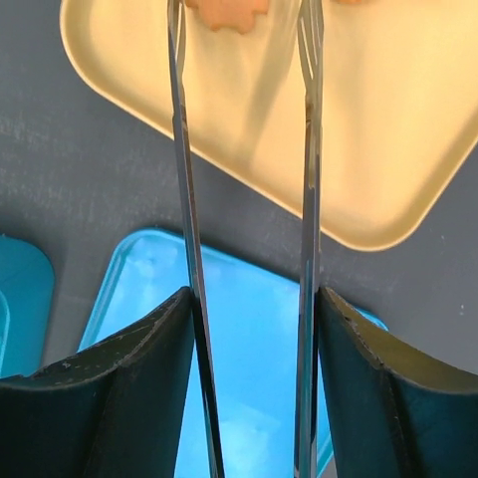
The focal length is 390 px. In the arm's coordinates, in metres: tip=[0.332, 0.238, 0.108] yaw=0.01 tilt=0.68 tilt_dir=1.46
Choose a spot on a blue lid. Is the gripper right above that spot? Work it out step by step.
Blue lid: at (253, 309)
Spot straight below the gripper: (244, 245)
Gap right in the picture ≈ 0.006 m
Gap up in the picture ≈ -0.042 m
Picture right, in the arm's axes = (cos(yaw), sin(yaw)) = (cos(0.01), sin(0.01)) = (1.000, 0.010)
Picture up, in the arm's axes = (-sin(yaw), cos(yaw)) = (-0.010, 1.000)
Move = gap right × picture right + gap up × picture up = 0.006 × (1.000, 0.010) + (-0.042) × (-0.010, 1.000) = (0.006, -0.042) m
New position = tip + move = (0.332, 0.238) + (0.006, -0.042) = (0.338, 0.196) m
Length of the move = √(0.006² + (-0.042)²) = 0.042 m
Lined up (within 0.02 m)? 0.042 ≥ 0.02, so no
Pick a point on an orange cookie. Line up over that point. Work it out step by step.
Orange cookie: at (229, 19)
Spot straight below the gripper: (244, 245)
Gap right in the picture ≈ -0.008 m
Gap up in the picture ≈ 0.119 m
Picture right, in the arm's axes = (cos(yaw), sin(yaw)) = (cos(0.01), sin(0.01)) = (1.000, 0.010)
Picture up, in the arm's axes = (-sin(yaw), cos(yaw)) = (-0.010, 1.000)
Move = gap right × picture right + gap up × picture up = -0.008 × (1.000, 0.010) + 0.119 × (-0.010, 1.000) = (-0.009, 0.119) m
New position = tip + move = (0.332, 0.238) + (-0.009, 0.119) = (0.323, 0.357) m
Length of the move = √((-0.009)² + 0.119²) = 0.119 m
Already lined up (within 0.02 m)? 0.119 ≥ 0.02, so no
